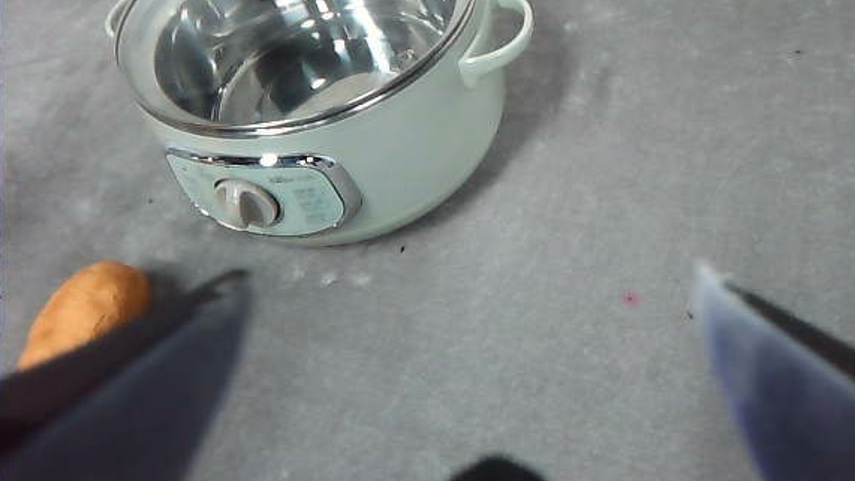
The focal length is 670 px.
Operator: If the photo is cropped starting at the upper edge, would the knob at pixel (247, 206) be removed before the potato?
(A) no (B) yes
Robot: B
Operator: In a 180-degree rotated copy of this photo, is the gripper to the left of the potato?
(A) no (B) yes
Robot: B
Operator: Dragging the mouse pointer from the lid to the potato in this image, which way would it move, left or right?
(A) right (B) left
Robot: B
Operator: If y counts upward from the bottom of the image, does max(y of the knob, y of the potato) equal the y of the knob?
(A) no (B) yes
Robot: B
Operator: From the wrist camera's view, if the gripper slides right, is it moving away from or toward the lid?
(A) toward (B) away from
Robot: B
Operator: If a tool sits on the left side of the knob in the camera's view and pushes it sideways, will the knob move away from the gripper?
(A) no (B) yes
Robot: A
